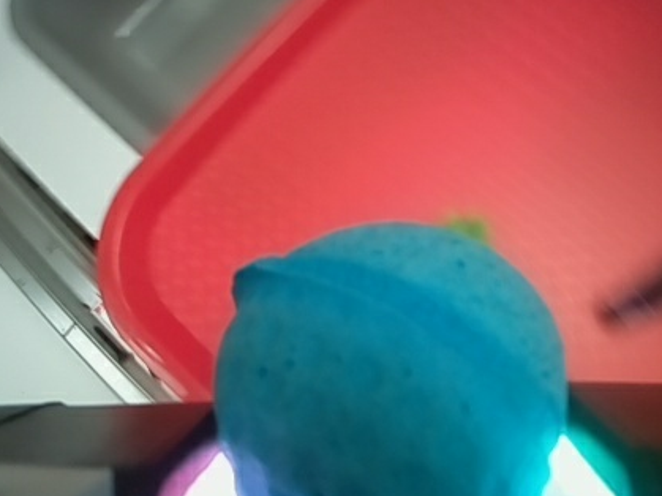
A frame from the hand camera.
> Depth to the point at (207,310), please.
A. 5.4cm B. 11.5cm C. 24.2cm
C
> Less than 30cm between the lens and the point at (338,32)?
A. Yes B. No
A
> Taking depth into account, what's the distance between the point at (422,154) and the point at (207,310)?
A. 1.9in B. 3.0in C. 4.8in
C
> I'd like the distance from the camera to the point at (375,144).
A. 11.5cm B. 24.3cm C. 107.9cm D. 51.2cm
B
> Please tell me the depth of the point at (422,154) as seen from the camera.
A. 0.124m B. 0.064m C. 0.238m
C
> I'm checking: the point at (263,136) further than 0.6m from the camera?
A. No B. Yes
A
